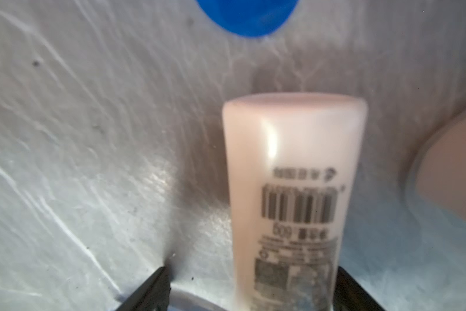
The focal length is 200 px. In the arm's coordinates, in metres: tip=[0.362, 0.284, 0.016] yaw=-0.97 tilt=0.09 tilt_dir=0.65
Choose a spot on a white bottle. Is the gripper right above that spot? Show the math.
White bottle: pixel (301, 177)
Going straight down, the gripper lands at: (250, 277)
Gap right in the image ≈ 0.012 m
Gap up in the image ≈ 0.062 m
Image right, in the arm's axes = (cos(yaw), sin(yaw)) = (cos(-0.97), sin(-0.97)) = (0.565, -0.825)
Image up, in the arm's axes = (-sin(yaw), cos(yaw)) = (0.825, 0.565)
Move = gap right × image right + gap up × image up = 0.012 × (0.565, -0.825) + 0.062 × (0.825, 0.565) = (0.058, 0.025) m
Target = tip + move = (0.362, 0.284) + (0.058, 0.025) = (0.420, 0.309) m
Length of the move = √(0.058² + 0.025²) = 0.063 m
Lined up (within 0.02 m)? 0.063 ≥ 0.02, so no
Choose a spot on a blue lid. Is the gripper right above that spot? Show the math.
Blue lid: pixel (250, 14)
Going straight down, the gripper lands at: (250, 277)
Gap right in the image ≈ 0.000 m
Gap up in the image ≈ 0.098 m
Image right, in the arm's axes = (cos(yaw), sin(yaw)) = (cos(-0.97), sin(-0.97)) = (0.565, -0.825)
Image up, in the arm's axes = (-sin(yaw), cos(yaw)) = (0.825, 0.565)
Move = gap right × image right + gap up × image up = 0.000 × (0.565, -0.825) + 0.098 × (0.825, 0.565) = (0.081, 0.055) m
Target = tip + move = (0.362, 0.284) + (0.081, 0.055) = (0.443, 0.339) m
Length of the move = √(0.081² + 0.055²) = 0.098 m
Lined up (within 0.02 m)? 0.098 ≥ 0.02, so no
